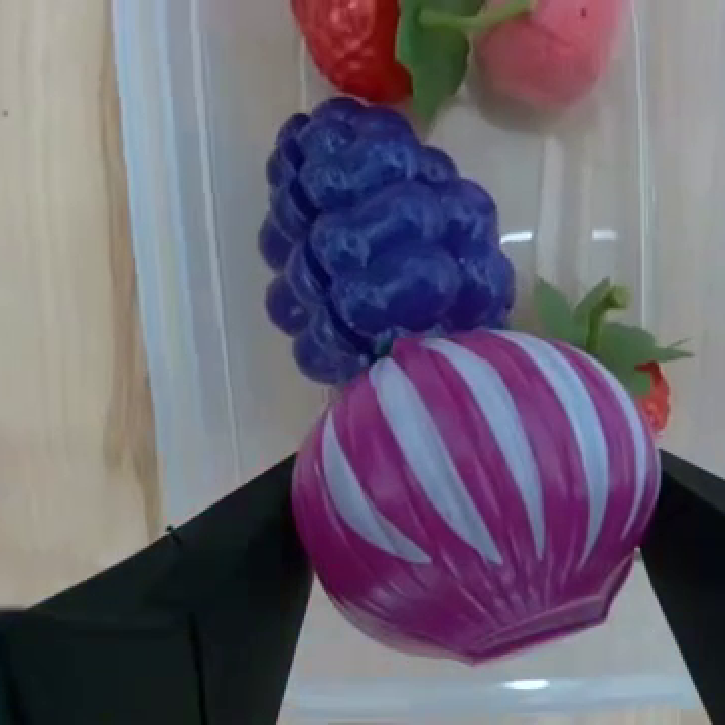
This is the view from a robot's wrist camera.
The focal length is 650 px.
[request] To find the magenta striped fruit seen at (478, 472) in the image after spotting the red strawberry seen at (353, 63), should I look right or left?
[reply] right
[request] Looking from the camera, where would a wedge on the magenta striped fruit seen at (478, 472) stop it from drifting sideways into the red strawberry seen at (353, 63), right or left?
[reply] left
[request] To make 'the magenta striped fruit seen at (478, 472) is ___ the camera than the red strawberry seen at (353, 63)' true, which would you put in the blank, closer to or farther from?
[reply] closer to
